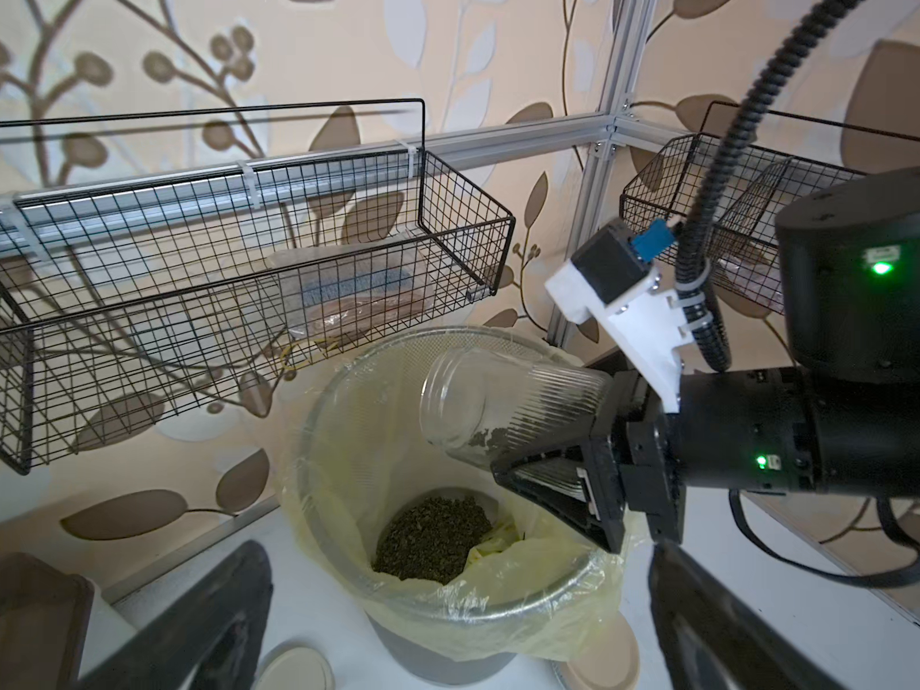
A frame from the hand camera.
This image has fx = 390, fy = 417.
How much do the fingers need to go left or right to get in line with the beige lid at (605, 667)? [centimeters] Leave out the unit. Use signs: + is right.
14.1
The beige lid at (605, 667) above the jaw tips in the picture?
no
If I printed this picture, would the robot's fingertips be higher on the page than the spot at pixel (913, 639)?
yes
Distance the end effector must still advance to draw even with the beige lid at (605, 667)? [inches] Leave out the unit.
5.4
